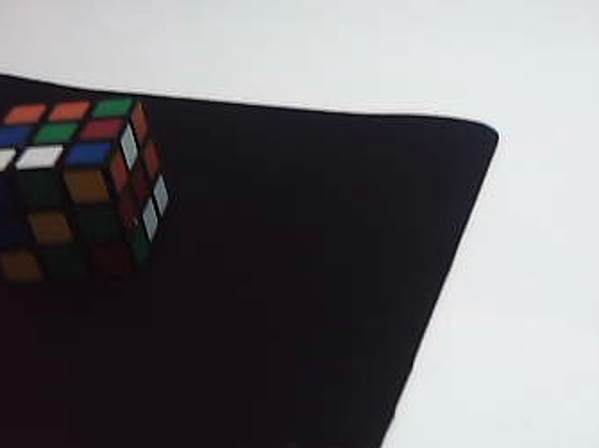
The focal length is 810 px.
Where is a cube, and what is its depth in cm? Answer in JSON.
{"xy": [65, 179], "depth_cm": 32.0}
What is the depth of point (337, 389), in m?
0.286
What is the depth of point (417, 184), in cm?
39.2
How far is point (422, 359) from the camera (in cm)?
29.9
